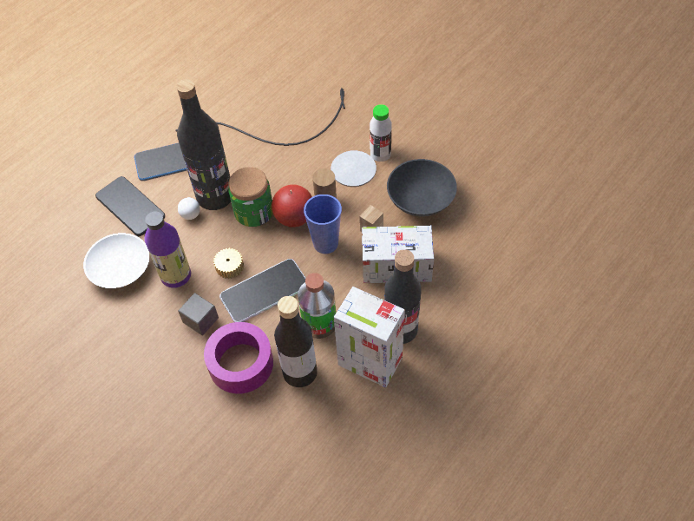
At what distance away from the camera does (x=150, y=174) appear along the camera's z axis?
65.59 inches

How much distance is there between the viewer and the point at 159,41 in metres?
1.89

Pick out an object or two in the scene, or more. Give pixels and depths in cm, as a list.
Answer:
- jar [251, 196]: 151.8 cm
- block [198, 313]: 144.2 cm

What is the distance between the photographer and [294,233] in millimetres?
1587

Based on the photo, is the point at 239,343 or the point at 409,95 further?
the point at 409,95

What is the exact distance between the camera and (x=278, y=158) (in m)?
1.69

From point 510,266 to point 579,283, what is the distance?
0.13 m

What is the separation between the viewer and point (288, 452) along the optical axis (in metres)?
1.35

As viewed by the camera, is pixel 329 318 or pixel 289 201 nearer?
pixel 329 318

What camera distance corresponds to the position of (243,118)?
5.751 ft

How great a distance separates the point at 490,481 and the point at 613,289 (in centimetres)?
43.4

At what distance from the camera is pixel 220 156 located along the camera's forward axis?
1521mm

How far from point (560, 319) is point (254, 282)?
0.56 metres

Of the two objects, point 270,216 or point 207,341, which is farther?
point 270,216

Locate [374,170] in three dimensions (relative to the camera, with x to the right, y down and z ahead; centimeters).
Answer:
(5.5, -18.0, 165.9)

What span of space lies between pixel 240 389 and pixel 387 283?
1.011ft

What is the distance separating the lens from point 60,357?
145.7cm

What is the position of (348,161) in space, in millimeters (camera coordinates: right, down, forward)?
(3, -200, 1674)
